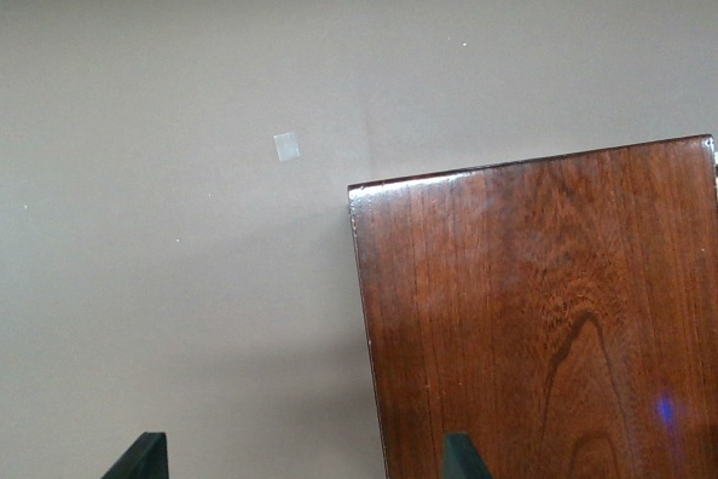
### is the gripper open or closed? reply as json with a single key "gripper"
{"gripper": "open"}

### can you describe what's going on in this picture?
a glossy reddish-brown wooden object with a flat top fills the lower right, against a plain grey surface. there's a small pale patch and a few tiny white specks on the grey, and two dark gripper fingertips poke in at the bottom edge.

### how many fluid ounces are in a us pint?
16 fluid ounces

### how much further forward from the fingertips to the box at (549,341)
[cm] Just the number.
17.3

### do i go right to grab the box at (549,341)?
Yes

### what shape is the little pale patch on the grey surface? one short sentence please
it's roughly square.

